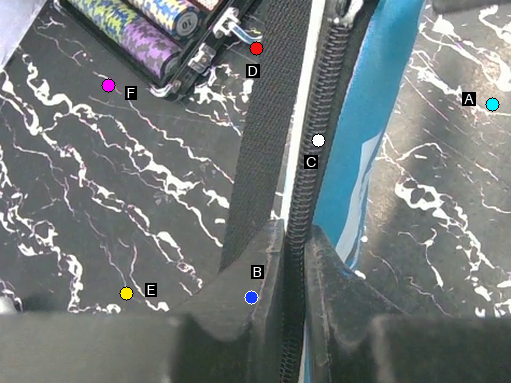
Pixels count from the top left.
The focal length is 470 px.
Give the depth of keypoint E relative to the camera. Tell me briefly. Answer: The camera sees keypoint E at a depth of 52.3 cm.
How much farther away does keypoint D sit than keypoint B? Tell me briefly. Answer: The depth gap between keypoint B and the farther keypoint D is 39.8 cm.
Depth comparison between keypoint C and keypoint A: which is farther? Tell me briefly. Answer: Comparing keypoint C with keypoint A, the object at greater depth is keypoint A.
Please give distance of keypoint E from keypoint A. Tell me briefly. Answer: Measured point to point, keypoint E and keypoint A are 41.7 cm apart.
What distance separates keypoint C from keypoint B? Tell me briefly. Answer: The distance from keypoint C to keypoint B is 4.8 cm.
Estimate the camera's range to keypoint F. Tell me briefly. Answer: Measured from the camera, keypoint F is 56.0 cm away.
